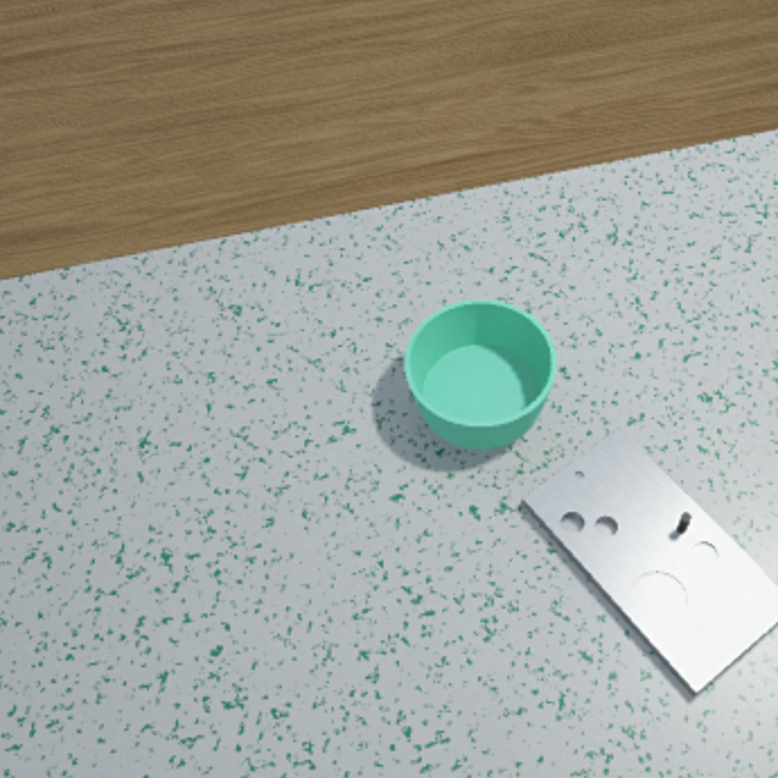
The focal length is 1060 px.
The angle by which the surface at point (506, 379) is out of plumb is 90 deg.
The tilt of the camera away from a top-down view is 32 deg.
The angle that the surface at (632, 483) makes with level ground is 0 deg.
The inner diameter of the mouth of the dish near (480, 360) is 124 mm.
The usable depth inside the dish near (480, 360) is 53 mm.
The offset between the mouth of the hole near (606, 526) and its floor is 11 mm.
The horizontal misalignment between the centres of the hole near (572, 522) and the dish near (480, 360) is 155 mm.
